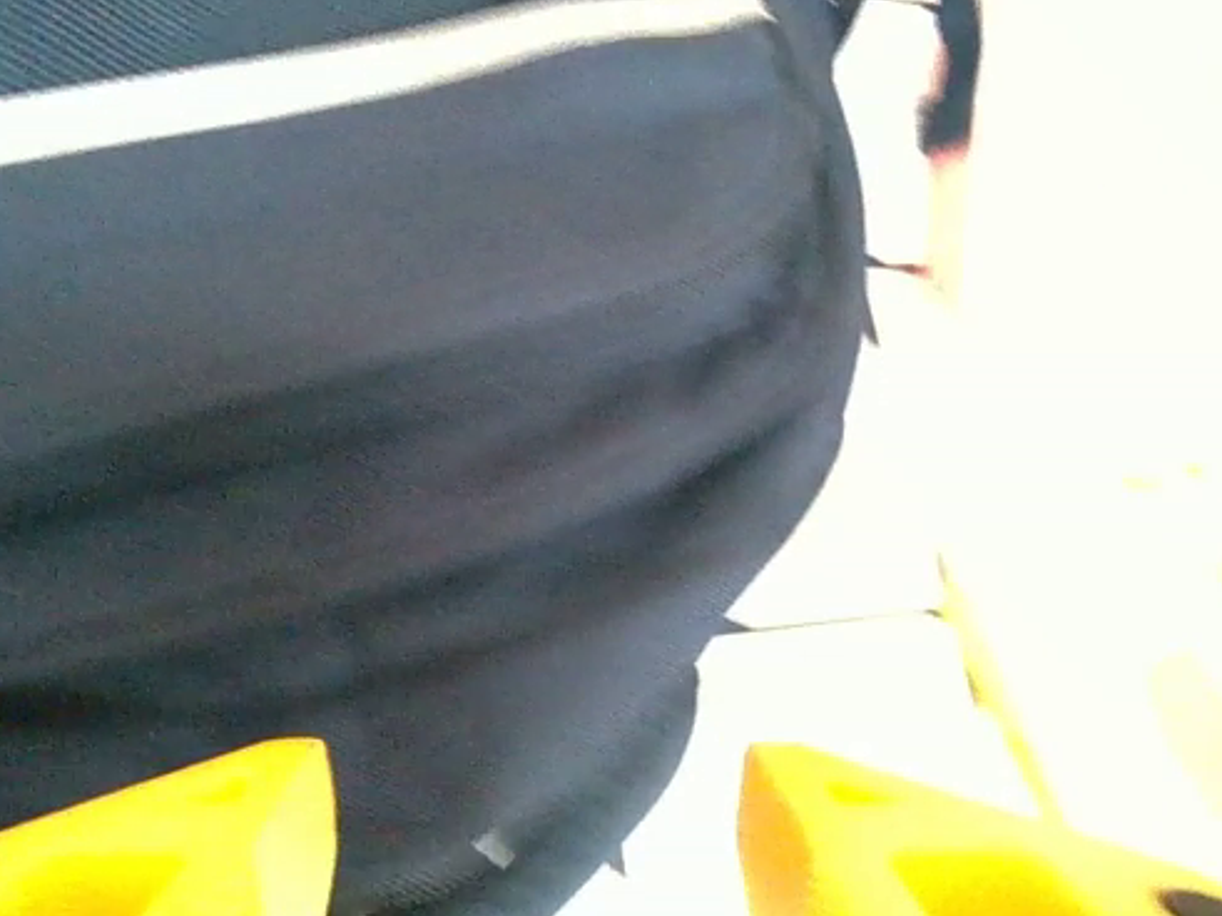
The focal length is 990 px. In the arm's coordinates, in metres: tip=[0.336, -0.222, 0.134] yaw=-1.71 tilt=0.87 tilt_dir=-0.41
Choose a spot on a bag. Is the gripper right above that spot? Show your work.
Bag: at (73, 150)
Where the gripper would land: (398, 794)
Gap right in the picture ≈ -0.057 m
Gap up in the picture ≈ 0.082 m
Picture right, in the arm's axes = (cos(yaw), sin(yaw)) = (cos(-1.71), sin(-1.71)) = (-0.139, -0.990)
Picture up, in the arm's axes = (-sin(yaw), cos(yaw)) = (0.990, -0.139)
Move = gap right × picture right + gap up × picture up = -0.057 × (-0.139, -0.990) + 0.082 × (0.990, -0.139) = (0.089, 0.045) m
New position = tip + move = (0.336, -0.222) + (0.089, 0.045) = (0.425, -0.177) m
Distance to move = √(0.089² + 0.045²) = 0.100 m
Lined up (within 0.02 m)? 0.100 ≥ 0.02, so no
